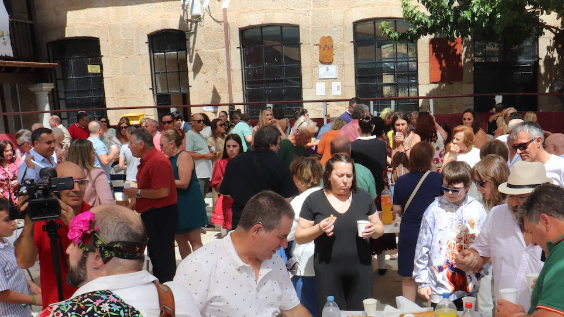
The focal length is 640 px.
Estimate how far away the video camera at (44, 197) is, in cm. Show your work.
Edge pixels: (21, 186), (73, 186)
Actual size ~ 26.9 cm
Size in the image = 73 - 21 = 52 px
Distance from the camera = focal length * actual size / size in the image = 640 * 26.9 / 52 = 331.1 cm
